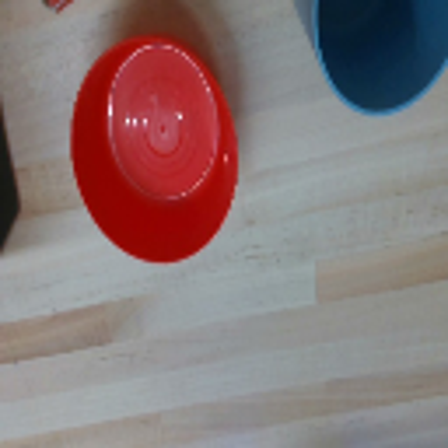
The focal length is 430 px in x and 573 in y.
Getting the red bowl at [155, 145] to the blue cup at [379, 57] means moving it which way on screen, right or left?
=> right
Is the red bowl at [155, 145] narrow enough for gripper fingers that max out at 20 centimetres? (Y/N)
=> Y
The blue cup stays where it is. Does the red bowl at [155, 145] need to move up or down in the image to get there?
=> up
